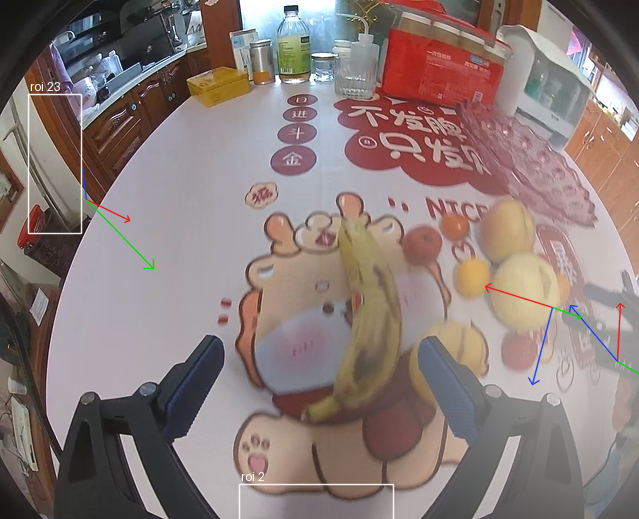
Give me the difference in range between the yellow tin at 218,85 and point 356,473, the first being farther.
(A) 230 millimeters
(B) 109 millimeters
(A)

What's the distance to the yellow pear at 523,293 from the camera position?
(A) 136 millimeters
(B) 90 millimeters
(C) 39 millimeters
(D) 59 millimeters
(A)

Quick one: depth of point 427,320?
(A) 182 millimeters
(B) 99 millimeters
(A)

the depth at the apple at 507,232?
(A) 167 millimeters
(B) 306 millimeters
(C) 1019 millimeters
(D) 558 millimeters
(A)

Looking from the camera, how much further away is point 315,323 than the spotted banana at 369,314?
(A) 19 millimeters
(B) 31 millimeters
(B)

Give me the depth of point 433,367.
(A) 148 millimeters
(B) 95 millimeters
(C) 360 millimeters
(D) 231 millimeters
(B)

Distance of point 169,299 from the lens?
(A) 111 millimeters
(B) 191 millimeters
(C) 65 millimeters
(B)

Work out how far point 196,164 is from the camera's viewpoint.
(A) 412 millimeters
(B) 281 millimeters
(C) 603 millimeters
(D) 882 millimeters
(B)

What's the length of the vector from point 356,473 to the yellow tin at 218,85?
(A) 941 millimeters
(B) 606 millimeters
(B)

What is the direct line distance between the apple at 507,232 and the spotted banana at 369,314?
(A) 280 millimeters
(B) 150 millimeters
(B)

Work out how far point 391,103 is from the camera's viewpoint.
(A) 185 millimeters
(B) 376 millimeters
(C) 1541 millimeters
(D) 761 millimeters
(B)

